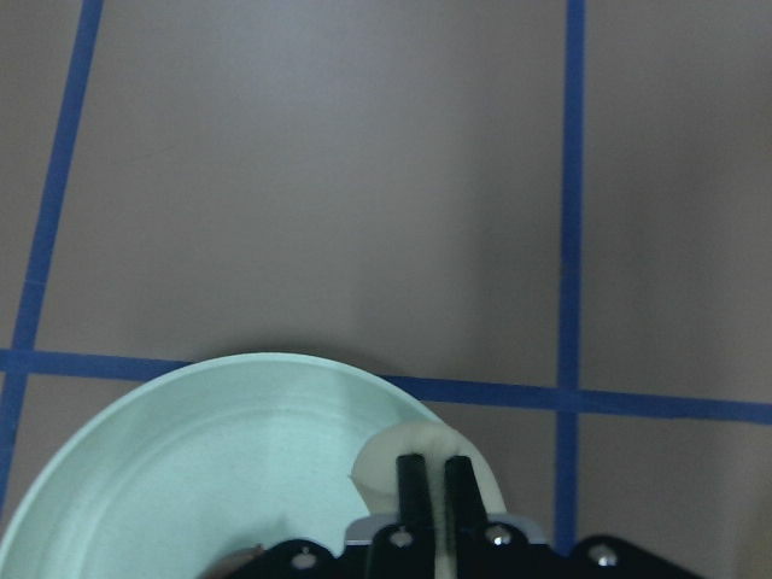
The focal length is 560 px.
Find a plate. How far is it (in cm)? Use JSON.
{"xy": [226, 455], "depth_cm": 23.2}
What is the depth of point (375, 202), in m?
0.260
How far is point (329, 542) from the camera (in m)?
0.229
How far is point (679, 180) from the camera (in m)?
0.269
